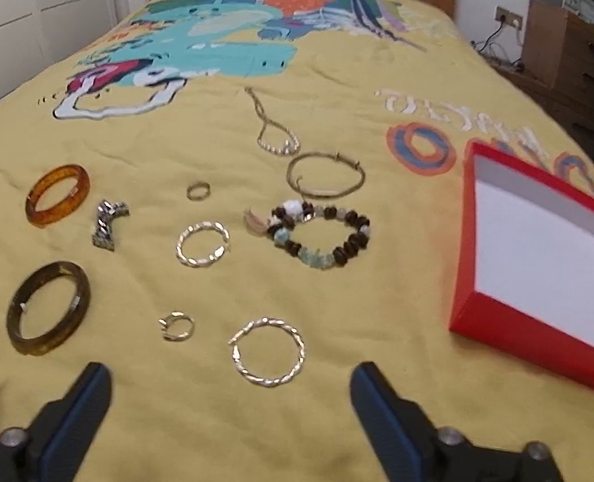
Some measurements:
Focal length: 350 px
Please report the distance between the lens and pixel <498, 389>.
16.7 centimetres.
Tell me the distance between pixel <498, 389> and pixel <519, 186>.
21.2 centimetres.
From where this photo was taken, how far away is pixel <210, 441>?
14.2 centimetres.
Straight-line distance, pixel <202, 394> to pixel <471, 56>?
123.5 centimetres.
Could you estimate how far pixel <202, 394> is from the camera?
16.0 centimetres.
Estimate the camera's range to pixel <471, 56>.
93.6 centimetres.
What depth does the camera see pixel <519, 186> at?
29.1 centimetres.
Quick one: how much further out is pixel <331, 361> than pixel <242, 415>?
2.4 centimetres.
